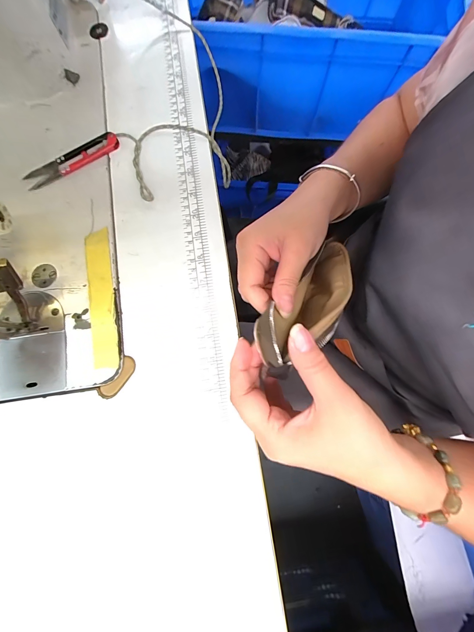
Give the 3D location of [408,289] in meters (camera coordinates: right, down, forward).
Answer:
(0.139, -0.021, 0.227)

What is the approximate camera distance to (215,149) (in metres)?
0.310

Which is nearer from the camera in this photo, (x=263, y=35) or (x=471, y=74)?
(x=471, y=74)

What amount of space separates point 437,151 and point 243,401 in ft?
0.787

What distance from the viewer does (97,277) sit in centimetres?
28.4

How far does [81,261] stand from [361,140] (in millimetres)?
321

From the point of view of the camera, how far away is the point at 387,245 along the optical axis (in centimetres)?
24.9

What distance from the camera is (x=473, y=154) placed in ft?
0.614

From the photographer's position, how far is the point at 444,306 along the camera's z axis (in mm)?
206

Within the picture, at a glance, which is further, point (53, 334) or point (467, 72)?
point (53, 334)

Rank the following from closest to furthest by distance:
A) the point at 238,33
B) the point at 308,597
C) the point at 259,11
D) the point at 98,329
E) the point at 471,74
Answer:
1. the point at 471,74
2. the point at 98,329
3. the point at 238,33
4. the point at 259,11
5. the point at 308,597

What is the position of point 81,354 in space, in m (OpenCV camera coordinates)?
(-0.149, 0.037, 0.268)

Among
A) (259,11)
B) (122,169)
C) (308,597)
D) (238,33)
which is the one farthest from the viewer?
(308,597)

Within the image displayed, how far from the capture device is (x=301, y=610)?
0.704m

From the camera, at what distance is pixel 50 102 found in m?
0.317

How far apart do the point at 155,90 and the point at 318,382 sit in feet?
1.201

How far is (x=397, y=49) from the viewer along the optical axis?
16.71 inches

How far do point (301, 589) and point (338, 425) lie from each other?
2.941ft

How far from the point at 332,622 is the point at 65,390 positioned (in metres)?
0.868

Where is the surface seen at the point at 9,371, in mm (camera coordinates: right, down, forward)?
(-214, 52, 264)

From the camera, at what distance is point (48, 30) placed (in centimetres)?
28.6

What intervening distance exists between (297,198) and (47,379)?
11.38 inches

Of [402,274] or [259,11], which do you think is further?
[259,11]
